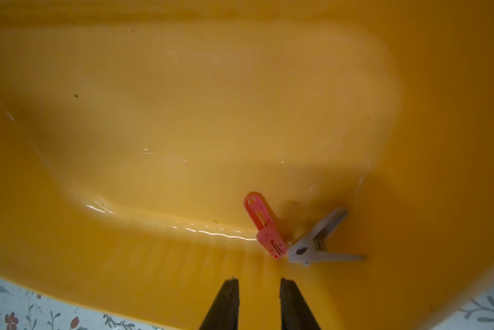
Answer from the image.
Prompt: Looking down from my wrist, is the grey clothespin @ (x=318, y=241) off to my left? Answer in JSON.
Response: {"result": false}

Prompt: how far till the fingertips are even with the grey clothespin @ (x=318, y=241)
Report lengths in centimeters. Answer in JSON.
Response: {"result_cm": 3.9}

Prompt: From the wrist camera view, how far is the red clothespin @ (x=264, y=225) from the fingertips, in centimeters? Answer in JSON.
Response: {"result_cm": 5.5}

